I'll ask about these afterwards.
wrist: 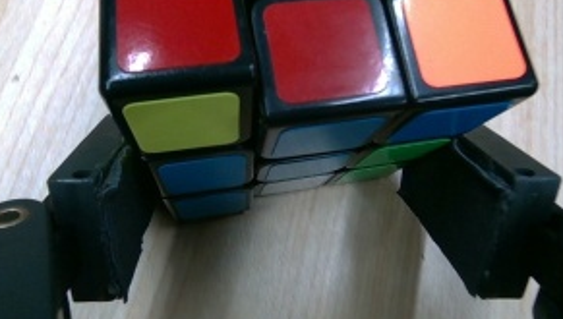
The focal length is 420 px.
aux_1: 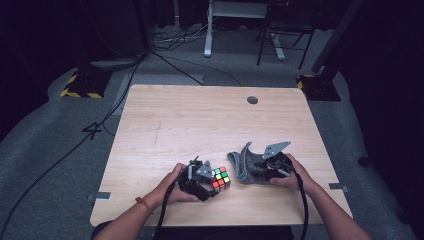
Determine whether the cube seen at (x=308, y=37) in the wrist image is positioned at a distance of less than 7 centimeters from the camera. yes
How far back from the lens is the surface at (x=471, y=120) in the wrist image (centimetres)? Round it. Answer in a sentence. The image puts the surface at (x=471, y=120) in the wrist image at a depth of 7 centimeters.
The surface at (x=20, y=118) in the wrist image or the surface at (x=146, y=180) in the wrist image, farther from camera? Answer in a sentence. For the surface at (x=20, y=118) in the wrist image versus the surface at (x=146, y=180) in the wrist image, the deeper object is the surface at (x=20, y=118) in the wrist image.
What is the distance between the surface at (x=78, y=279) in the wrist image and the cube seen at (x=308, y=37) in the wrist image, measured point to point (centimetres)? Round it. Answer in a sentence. From the surface at (x=78, y=279) in the wrist image to the cube seen at (x=308, y=37) in the wrist image it is 5 centimeters.
